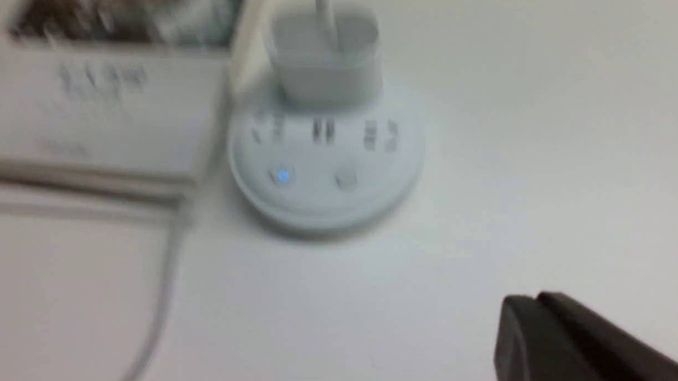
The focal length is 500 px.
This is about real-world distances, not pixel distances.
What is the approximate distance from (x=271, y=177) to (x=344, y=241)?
6.5 centimetres

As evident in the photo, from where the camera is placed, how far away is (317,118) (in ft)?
1.135

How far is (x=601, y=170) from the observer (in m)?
0.334

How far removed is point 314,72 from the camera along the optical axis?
1.003ft

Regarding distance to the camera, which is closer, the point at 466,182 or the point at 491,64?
the point at 466,182

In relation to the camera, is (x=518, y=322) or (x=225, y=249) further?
(x=225, y=249)

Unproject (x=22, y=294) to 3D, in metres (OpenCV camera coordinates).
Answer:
(-0.219, 0.072, 0.352)

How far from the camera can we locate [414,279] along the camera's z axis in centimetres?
32.1

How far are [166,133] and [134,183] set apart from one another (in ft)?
0.131

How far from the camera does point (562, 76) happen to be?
36.6 centimetres

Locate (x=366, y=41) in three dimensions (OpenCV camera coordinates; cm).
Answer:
(1.7, -9.1, 30.8)

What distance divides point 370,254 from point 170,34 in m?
0.227

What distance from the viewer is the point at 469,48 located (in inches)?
15.27

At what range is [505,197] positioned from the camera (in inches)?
13.18

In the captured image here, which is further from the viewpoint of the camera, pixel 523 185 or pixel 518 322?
pixel 523 185

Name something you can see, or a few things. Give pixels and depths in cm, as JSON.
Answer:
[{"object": "blue light", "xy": [283, 176], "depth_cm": 32.9}]

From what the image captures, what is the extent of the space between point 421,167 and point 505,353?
0.266 metres

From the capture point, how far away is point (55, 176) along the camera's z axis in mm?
354
